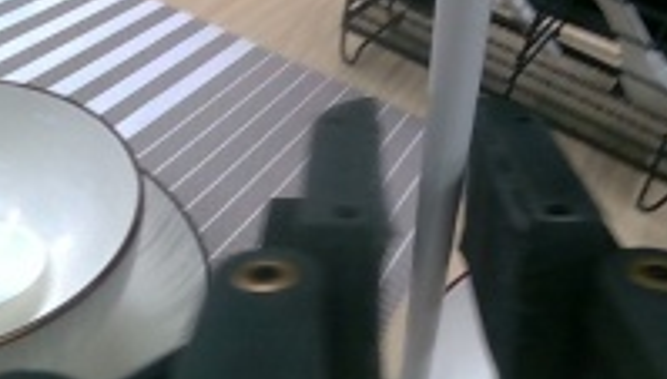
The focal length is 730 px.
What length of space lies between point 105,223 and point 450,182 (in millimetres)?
167

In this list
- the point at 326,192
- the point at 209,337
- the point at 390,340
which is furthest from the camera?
the point at 390,340

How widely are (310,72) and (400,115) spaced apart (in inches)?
2.36

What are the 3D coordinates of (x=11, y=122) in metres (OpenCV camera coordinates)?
(-0.112, -0.024, 0.254)

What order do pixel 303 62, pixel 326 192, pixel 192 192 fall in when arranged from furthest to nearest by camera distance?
pixel 303 62 → pixel 192 192 → pixel 326 192

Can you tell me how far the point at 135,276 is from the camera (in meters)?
0.28

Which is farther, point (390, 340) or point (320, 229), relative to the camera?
point (390, 340)

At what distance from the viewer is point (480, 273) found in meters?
0.09

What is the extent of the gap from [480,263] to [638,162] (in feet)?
1.11

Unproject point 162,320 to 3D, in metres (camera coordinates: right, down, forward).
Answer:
(-0.060, 0.046, 0.265)

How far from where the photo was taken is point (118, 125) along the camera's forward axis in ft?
1.17

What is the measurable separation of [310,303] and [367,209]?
1.7 centimetres

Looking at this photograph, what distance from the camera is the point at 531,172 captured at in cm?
8.6

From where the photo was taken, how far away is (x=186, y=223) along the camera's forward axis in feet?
0.90

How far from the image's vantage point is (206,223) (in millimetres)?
322

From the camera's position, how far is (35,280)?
24.0 cm

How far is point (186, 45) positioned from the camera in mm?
417

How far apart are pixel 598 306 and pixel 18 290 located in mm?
206

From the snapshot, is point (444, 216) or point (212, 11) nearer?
point (444, 216)

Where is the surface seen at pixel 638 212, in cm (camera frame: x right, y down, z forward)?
(15.9, 1.2, 37.8)

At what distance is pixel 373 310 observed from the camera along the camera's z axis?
8.3 centimetres

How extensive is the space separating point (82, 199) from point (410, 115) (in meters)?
0.21

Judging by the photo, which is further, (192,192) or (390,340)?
(192,192)
